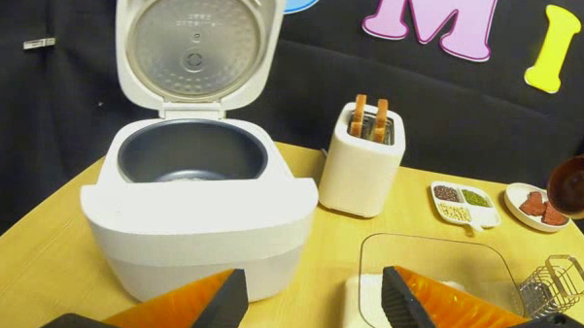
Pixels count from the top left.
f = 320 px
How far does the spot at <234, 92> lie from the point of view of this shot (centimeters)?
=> 48 centimeters
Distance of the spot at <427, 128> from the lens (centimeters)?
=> 76 centimeters
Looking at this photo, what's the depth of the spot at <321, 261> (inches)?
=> 18 inches
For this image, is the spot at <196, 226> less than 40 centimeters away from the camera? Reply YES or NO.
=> YES
